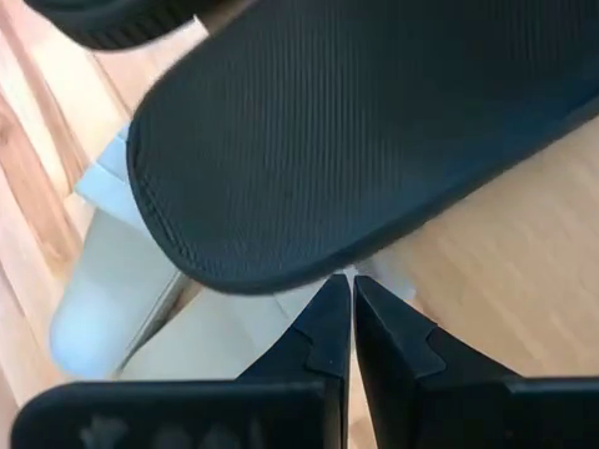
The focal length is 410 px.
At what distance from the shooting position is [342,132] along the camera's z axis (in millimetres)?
110

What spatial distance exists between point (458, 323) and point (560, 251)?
38mm

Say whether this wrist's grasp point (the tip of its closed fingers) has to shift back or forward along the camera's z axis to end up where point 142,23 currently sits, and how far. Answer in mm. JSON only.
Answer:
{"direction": "forward", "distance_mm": 37}

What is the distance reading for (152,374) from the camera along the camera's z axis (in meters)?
0.323

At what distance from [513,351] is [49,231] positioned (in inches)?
15.00

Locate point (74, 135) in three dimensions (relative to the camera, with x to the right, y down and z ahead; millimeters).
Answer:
(-200, -80, 371)

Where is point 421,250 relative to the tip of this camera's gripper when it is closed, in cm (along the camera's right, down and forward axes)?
(2.3, -1.0, 2.3)

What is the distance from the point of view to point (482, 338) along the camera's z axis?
0.124 metres

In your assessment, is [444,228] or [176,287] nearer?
[444,228]

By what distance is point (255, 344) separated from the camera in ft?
0.980

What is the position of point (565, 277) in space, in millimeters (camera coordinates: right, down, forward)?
(80, 16, 116)

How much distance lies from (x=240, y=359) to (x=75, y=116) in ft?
0.860

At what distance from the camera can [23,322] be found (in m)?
0.370

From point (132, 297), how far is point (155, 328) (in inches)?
1.25

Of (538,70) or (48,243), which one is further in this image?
(48,243)

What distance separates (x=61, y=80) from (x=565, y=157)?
16.43 inches

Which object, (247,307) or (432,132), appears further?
(247,307)

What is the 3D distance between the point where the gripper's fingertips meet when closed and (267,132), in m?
0.052

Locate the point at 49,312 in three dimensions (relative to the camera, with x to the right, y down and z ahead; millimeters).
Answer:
(-217, 76, 362)

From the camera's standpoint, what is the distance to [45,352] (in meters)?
0.359

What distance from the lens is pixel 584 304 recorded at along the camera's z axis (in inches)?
4.49

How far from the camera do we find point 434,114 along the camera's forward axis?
0.345 feet

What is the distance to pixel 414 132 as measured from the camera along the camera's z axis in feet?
0.348

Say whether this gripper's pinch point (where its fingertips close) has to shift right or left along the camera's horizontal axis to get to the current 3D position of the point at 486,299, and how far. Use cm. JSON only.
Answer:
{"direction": "right", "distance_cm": 4.2}
